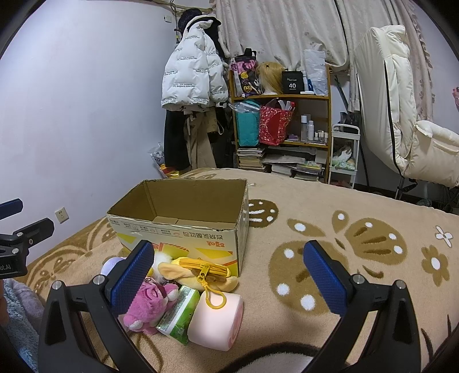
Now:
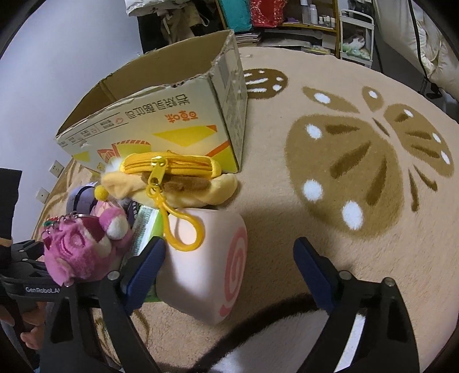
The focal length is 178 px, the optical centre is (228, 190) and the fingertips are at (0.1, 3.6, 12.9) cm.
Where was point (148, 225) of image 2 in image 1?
[188, 296]
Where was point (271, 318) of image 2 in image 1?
[254, 357]
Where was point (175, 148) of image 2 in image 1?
[205, 258]
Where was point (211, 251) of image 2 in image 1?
[229, 309]
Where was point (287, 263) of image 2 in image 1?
[264, 327]
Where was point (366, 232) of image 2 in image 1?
[317, 311]
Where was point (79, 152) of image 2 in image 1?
[126, 234]
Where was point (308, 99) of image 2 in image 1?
[289, 229]
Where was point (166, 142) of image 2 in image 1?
[200, 253]
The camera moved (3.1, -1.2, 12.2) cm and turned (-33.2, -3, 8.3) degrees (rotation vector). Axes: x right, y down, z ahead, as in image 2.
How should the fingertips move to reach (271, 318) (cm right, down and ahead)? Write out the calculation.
Same point in image 1: (254, 357)
Lens distortion: too large to triangulate
Estimated depth ≈ 11.1 cm
Right of the camera ≈ 3.4 cm
Down from the camera ≈ 10.2 cm
From the fingertips = (right, down, depth) − fingertips = (3.4, 10.2, 11.1) − (0.1, 3.6, 12.9) = (3.3, 6.6, -1.8) cm
Is that point where the fingertips would close? no
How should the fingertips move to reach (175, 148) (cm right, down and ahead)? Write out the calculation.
Same point in image 1: (205, 258)
Lens distortion: small
Corrected for the turn = (205, 258) rotated by (33.2, 3, -8.3) degrees = (218, 153)
Shift in x = 218 − 175 = 43 px
Pixels from centre = 218 − 228 = -10 px
Depth = (focal length × move right − pixels from centre × move ahead) ÷ shift = (178 × 3.1 − (-10) × 12.2) ÷ 43 = (551.8 − (-122)) ÷ 43 = 673.8 ÷ 43 = 15.7 cm
Right of the camera ≈ -5.0 cm
Down from the camera ≈ -3.9 cm
From the fingertips = (right, down, depth) − fingertips = (-5.0, -3.9, 15.7) − (0.1, 3.6, 12.9) = (-5.1, -7.5, 2.8) cm
Is that point where the fingertips would close? no
